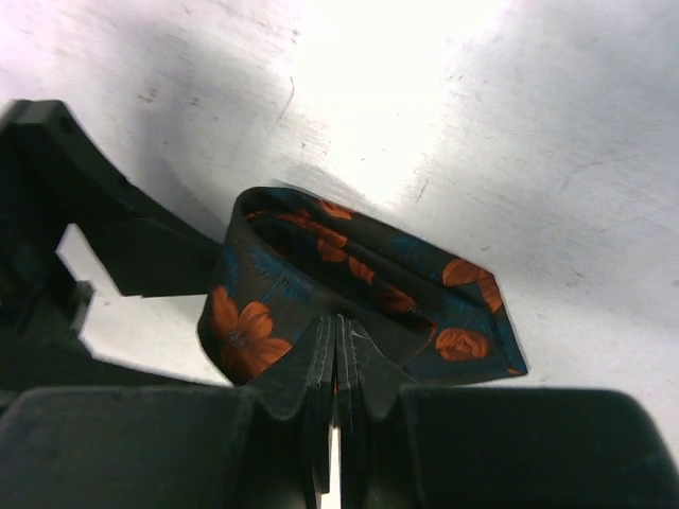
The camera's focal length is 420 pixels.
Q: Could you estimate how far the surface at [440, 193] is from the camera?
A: 17.2 cm
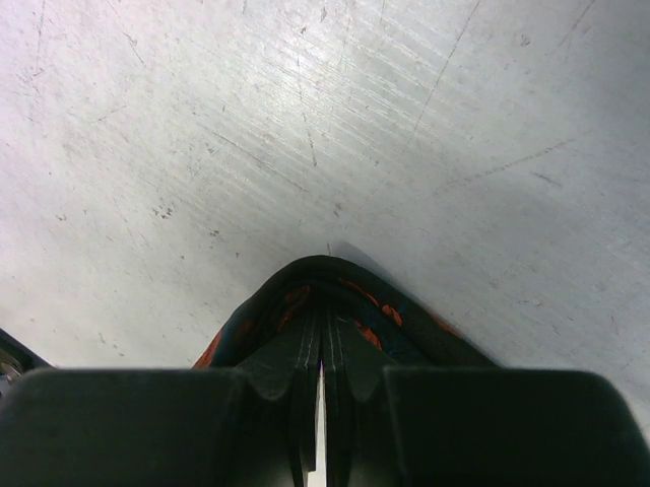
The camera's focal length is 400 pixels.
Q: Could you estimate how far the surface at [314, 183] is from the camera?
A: 12.7 cm
